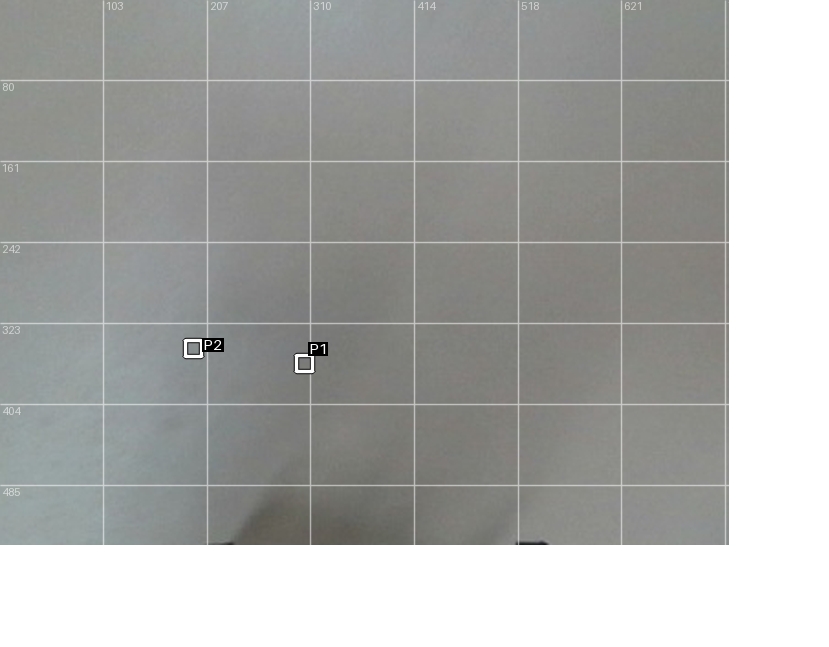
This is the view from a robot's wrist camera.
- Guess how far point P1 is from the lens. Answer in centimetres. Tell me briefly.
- About 44.0 cm from the camera.
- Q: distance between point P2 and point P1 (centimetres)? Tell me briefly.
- 6.7 cm or so.
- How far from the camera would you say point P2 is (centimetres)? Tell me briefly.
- 43.4 cm, roughly.
